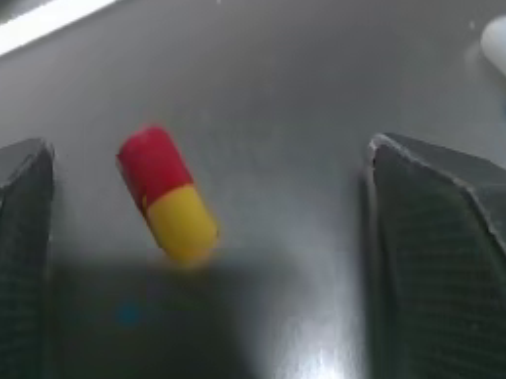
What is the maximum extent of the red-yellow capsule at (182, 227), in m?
0.019 meters
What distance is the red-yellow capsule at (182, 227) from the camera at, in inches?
3.9 inches
